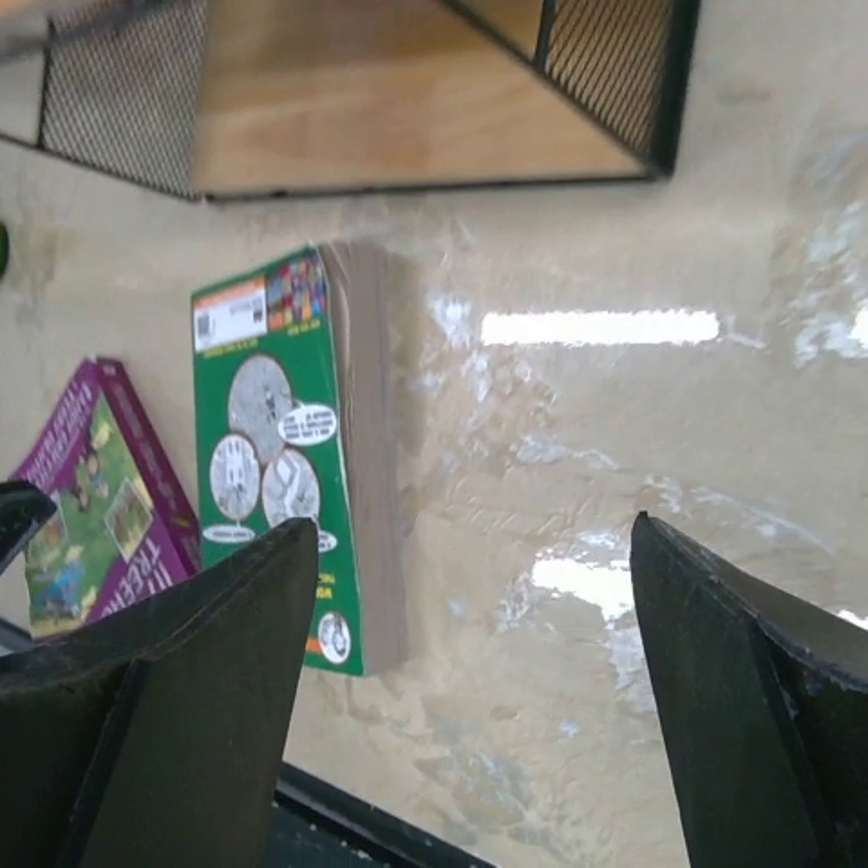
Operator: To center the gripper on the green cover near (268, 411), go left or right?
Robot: Left
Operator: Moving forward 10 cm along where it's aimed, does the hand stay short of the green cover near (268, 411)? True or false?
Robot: True
